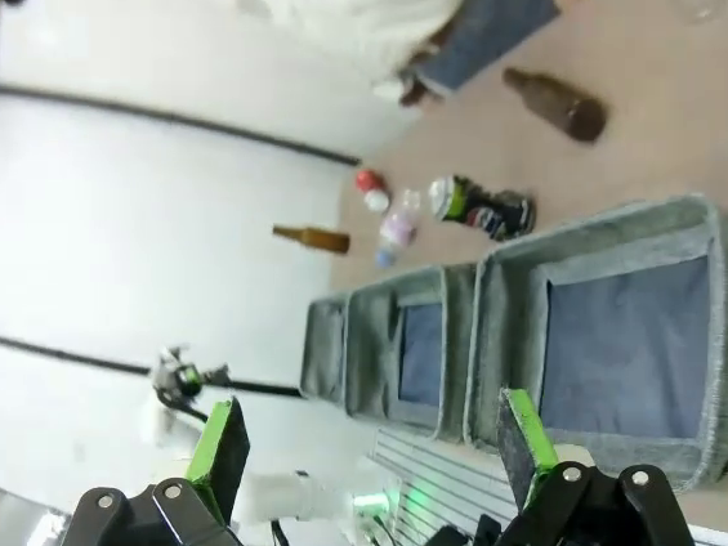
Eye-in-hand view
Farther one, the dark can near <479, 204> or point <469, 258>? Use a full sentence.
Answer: Between the dark can near <479, 204> and point <469, 258>, the more distant from the lens is point <469, 258>.
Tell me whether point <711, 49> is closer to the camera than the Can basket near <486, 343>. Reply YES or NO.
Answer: YES
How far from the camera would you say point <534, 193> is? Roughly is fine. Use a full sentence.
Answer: Point <534, 193> lies at roughly 57 cm from the camera.
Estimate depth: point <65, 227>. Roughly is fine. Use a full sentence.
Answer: The camera is separated from point <65, 227> by 144 cm.
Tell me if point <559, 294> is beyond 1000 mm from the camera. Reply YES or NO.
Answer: NO
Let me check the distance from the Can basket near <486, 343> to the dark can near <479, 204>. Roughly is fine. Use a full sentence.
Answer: From the Can basket near <486, 343> to the dark can near <479, 204> it is 17 cm.
